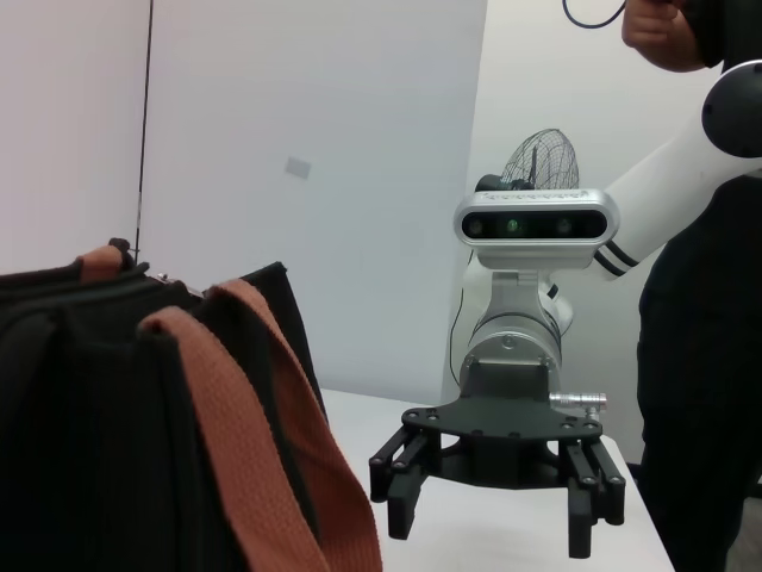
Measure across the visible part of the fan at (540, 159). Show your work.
Real size ≈ 20.7 cm
Opposite edges: (510, 159), (575, 159)
Apparent size = 575 − 510 = 65 px
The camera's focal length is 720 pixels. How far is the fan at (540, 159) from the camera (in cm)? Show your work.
Distance = focal length × real size / apparent size = 720 × 20.7 / 65 = 229.3 cm
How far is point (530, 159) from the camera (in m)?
2.35
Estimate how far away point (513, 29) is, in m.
2.23
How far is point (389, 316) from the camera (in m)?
0.89
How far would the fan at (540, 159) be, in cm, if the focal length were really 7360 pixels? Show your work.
Distance = focal length × real size / apparent size = 7360 × 20.7 / 65 = 2343.9 cm
